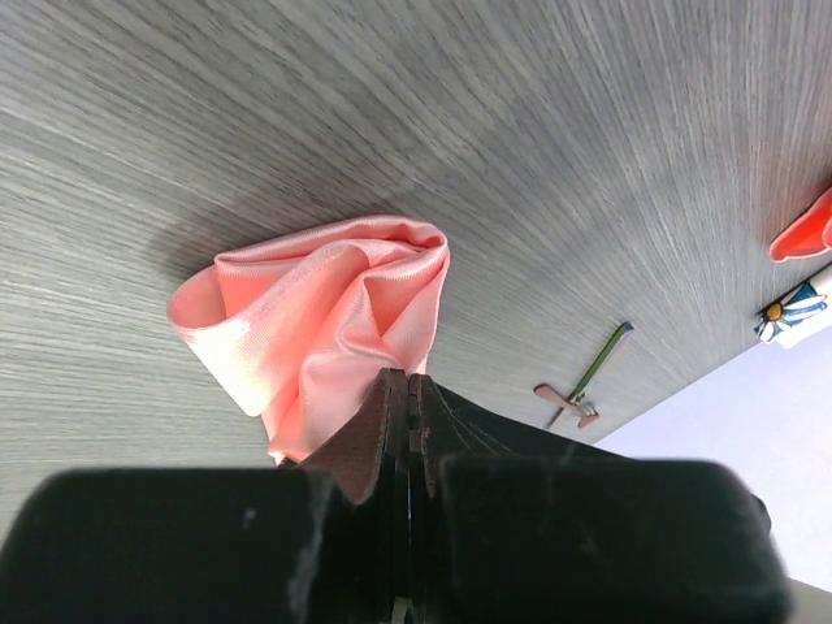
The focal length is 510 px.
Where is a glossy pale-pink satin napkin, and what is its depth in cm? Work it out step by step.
Position in the image: (295, 317)
Endpoints: (222, 384), (436, 228)
Size in pixels = sqrt((436 - 222)**2 + (384 - 228)**2) = 265 px
Physical size ~ 8.1 cm
Distance = focal length * physical size / size in pixels = 510 * 8.1 / 265 = 15.6 cm
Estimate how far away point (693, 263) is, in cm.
31.8
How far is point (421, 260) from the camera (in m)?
0.15
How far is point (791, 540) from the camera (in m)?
0.68
